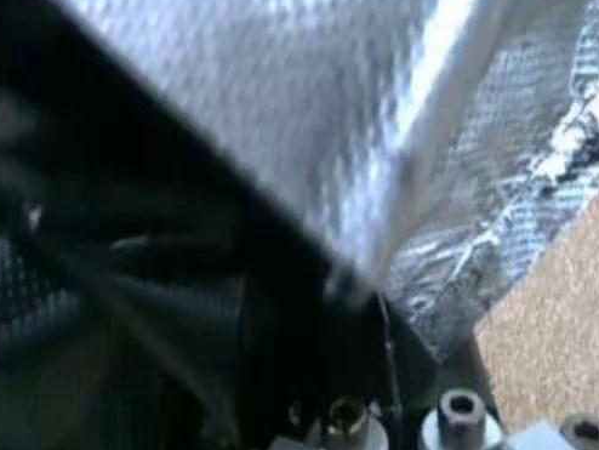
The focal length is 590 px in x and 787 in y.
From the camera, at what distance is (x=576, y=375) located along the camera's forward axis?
346 mm

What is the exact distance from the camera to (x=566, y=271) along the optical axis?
36.5 centimetres

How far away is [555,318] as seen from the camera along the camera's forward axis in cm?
35.4

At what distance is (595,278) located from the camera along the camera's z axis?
366 millimetres
